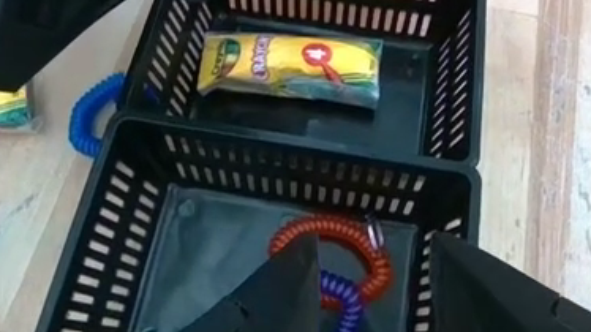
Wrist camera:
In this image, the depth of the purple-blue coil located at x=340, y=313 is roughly 22.9 centimeters.
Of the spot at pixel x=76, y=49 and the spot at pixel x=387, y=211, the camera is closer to the spot at pixel x=387, y=211.
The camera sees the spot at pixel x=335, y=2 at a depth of 27.8 centimeters.
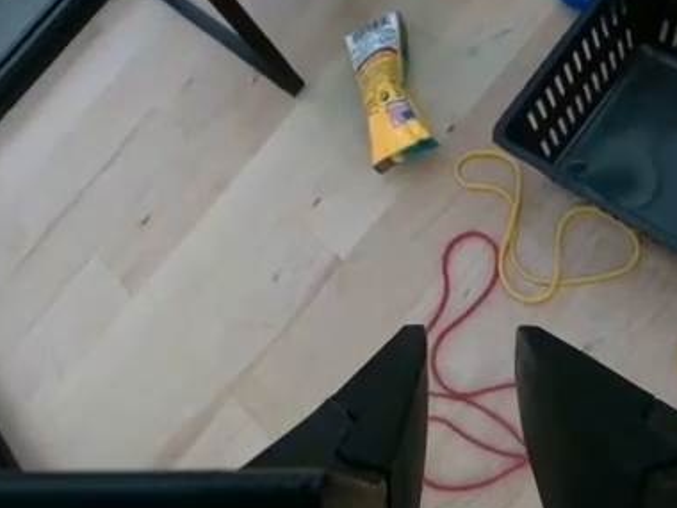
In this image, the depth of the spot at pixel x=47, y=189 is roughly 43.0 centimeters.
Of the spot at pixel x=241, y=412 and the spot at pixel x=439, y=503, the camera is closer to the spot at pixel x=439, y=503.
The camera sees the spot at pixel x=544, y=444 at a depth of 8.6 centimeters.
